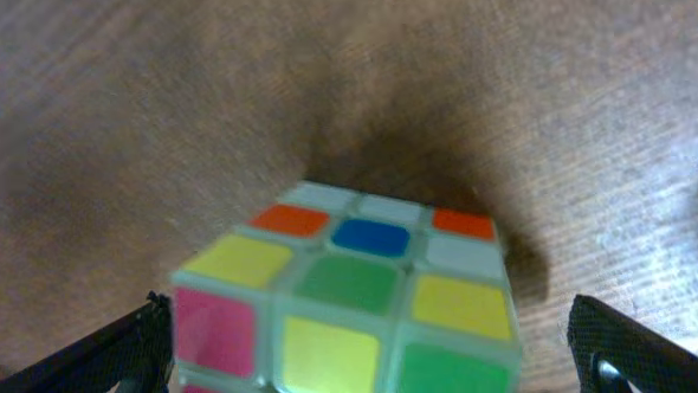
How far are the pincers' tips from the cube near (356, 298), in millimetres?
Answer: approx. 36 mm
